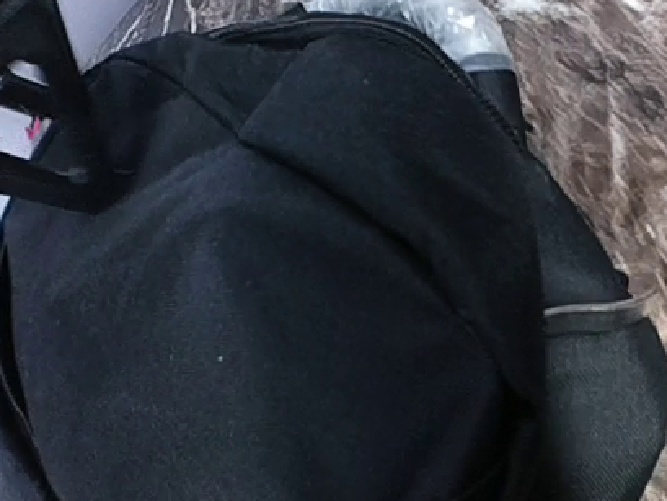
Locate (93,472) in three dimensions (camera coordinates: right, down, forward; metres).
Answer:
(-0.071, 0.064, 0.145)

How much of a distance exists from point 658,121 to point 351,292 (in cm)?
9.4

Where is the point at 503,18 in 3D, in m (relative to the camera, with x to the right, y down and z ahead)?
(0.055, -0.077, 0.169)

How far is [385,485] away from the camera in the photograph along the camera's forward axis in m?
0.116

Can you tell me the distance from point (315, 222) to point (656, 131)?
9.5 centimetres

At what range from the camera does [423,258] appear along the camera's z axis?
13.5 centimetres

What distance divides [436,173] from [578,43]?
0.065m

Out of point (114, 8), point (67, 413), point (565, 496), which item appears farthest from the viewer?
point (114, 8)

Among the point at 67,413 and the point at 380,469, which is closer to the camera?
the point at 380,469

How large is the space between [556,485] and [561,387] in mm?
24

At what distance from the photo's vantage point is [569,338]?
0.125 m

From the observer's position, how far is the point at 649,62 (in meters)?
0.132

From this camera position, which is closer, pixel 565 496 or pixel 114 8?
pixel 565 496

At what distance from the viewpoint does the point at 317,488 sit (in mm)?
119

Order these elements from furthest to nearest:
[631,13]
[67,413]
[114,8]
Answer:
[114,8]
[67,413]
[631,13]

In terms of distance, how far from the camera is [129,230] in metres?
0.172

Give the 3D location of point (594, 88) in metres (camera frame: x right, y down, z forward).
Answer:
(0.074, -0.047, 0.144)

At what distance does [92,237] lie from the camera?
181 millimetres

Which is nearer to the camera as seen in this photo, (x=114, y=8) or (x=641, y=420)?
(x=641, y=420)

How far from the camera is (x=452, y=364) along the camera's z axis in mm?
123

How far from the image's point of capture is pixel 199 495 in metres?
0.128

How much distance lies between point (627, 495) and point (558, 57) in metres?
0.125
